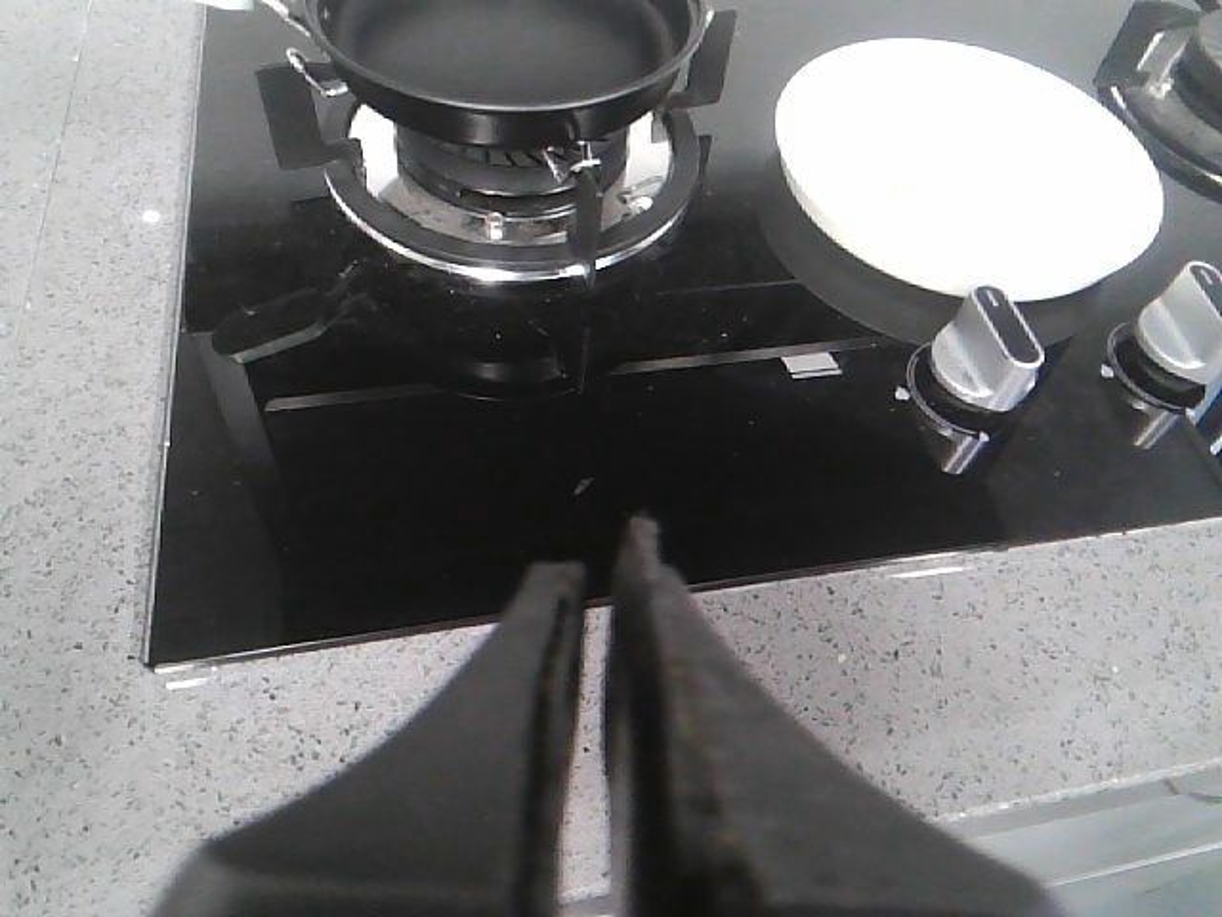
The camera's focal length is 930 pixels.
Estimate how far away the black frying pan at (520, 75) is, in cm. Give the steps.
Real size ≈ 12.8 cm
Edges: (338, 74), (676, 74)
Apparent size = 676 - 338 = 338 px
Distance = focal length · real size / apparent size = 930 · 12.8 / 338 = 35.2 cm
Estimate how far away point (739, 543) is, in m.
0.337
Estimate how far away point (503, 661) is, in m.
0.086
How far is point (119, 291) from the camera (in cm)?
38.8
